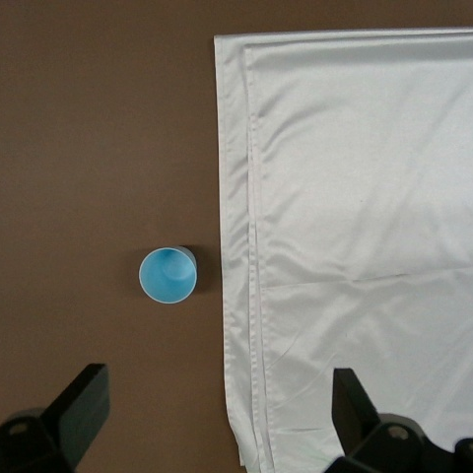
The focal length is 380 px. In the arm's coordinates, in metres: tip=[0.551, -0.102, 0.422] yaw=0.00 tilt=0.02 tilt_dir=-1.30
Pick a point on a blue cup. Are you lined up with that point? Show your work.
Blue cup: pixel (168, 268)
Going straight down, the gripper lands at: (237, 251)
Gap right in the image ≈ -0.107 m
Gap up in the image ≈ -0.025 m
Image right, in the arm's axes = (cos(yaw), sin(yaw)) = (cos(0.00), sin(0.00)) = (1.000, 0.000)
Image up, in the arm's axes = (-sin(yaw), cos(yaw)) = (0.000, 1.000)
Move = gap right × image right + gap up × image up = -0.107 × (1.000, 0.000) + (-0.025) × (0.000, 1.000) = (-0.107, -0.025) m
Goal = tip + move = (0.551, -0.102) + (-0.107, -0.025) = (0.444, -0.127) m
Distance to move = √((-0.107)² + (-0.025)²) = 0.110 m
Lined up (within 0.02 m)? 0.110 ≥ 0.02, so no
